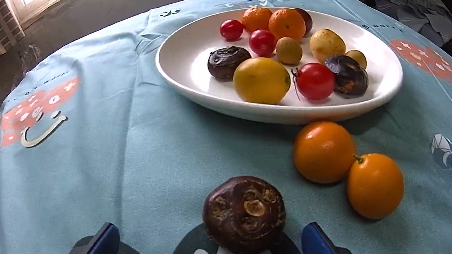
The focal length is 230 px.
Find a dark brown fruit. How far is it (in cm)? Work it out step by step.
Position in the image: (244, 214)
Opposite edges: (205, 201), (283, 228)
Span in the image = √((283 − 205)² + (228 − 201)²) = 83 px
Physical span ≈ 4.2 cm
Depth = focal length × physical span ÷ span in the image = 230 × 4.2 ÷ 83 = 11.6 cm
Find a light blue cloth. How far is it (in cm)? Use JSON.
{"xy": [99, 154], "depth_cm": 17.3}
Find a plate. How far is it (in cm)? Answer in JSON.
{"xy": [187, 73], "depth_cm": 21.1}
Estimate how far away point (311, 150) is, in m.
0.116
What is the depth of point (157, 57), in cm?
19.9
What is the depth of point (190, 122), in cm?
17.9
